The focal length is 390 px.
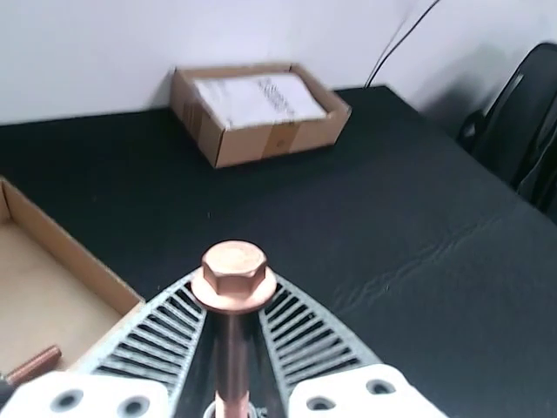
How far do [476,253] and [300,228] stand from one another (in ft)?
0.82

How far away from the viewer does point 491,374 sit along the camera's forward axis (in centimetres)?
40.6

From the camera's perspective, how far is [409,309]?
44.0 centimetres

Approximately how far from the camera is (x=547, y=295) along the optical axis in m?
0.52

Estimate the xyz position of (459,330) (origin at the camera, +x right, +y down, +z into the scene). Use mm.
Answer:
(207, 140, 434)

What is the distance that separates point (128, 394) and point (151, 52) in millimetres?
511

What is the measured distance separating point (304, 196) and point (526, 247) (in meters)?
0.34

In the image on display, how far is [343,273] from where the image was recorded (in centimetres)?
44.9

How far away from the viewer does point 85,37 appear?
0.45 metres

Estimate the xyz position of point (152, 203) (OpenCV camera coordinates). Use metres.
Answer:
(-0.131, 0.001, 0.442)

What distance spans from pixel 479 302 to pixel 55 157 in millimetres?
518

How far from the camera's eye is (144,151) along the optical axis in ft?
1.63

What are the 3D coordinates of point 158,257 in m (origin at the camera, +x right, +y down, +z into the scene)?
(-0.111, 0.055, 0.396)

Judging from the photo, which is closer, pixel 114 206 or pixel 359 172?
pixel 114 206

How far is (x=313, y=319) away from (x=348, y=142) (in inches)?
23.28

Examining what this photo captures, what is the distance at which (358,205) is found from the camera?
1.786ft

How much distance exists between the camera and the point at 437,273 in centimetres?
49.0

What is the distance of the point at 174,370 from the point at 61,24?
45.9cm

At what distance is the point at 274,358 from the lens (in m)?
0.08
